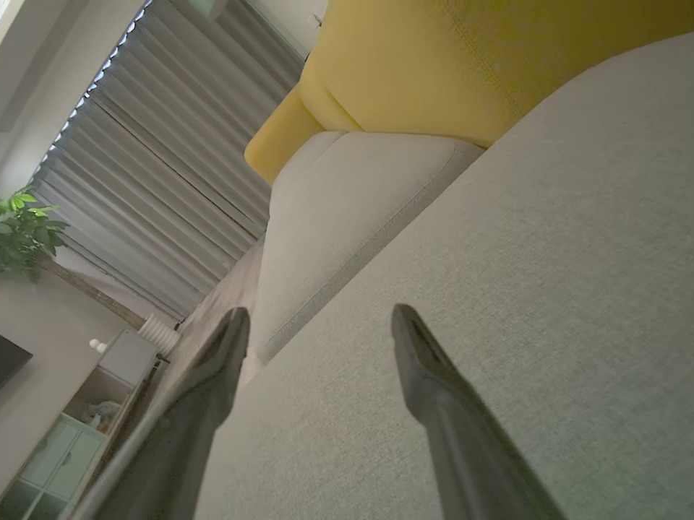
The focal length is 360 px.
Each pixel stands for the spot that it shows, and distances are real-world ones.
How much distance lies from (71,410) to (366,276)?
9.193 feet

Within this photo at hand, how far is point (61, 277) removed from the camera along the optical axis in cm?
286.1

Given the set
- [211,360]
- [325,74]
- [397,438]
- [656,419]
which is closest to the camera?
[211,360]

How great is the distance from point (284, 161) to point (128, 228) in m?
1.94

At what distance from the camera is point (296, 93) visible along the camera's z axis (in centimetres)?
260.5

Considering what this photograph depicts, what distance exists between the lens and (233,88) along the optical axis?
128.54 inches

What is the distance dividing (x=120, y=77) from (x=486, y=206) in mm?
3814

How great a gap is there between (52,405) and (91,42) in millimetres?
2937

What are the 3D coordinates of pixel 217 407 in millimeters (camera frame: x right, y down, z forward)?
(-28, 33, 74)

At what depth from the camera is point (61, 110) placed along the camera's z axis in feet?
9.83

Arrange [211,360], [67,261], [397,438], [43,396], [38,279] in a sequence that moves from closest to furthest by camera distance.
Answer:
1. [211,360]
2. [397,438]
3. [43,396]
4. [38,279]
5. [67,261]

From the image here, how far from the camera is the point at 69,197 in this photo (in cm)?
328.5

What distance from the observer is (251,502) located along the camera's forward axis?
265 millimetres

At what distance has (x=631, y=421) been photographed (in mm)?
148

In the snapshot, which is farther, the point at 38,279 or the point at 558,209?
the point at 38,279

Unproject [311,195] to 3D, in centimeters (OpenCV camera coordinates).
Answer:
(-10.4, -18.4, 102.9)

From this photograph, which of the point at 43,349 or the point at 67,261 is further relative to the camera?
the point at 67,261

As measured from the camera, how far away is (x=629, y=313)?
0.18m

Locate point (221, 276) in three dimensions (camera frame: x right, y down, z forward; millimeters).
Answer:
(-1365, 176, 3770)

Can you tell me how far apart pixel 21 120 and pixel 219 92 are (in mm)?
1761

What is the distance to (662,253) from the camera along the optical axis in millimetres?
188

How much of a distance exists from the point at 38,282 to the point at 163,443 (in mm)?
3863

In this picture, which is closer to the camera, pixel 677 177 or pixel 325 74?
pixel 677 177
